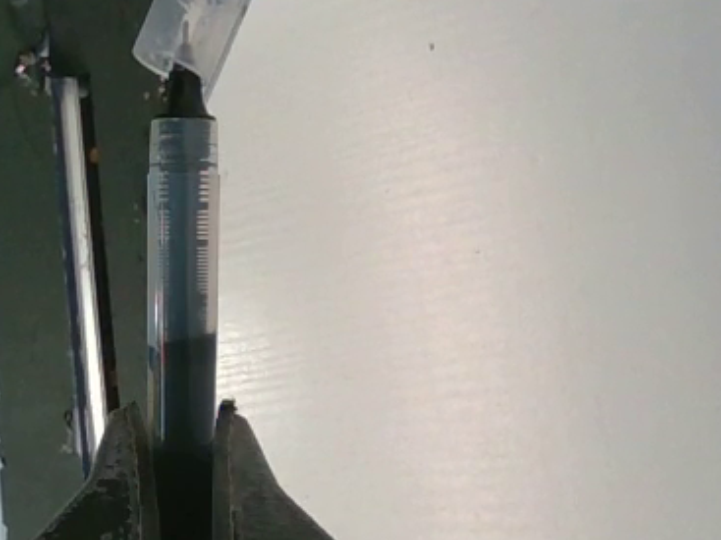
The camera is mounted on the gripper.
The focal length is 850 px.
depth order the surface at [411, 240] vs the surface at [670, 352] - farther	The surface at [411, 240].
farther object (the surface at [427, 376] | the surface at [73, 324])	The surface at [73, 324].
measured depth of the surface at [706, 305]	9 inches.
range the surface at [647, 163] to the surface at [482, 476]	4 inches.
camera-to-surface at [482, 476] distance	10 inches.
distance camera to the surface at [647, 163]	10 inches.
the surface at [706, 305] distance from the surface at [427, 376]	3 inches.
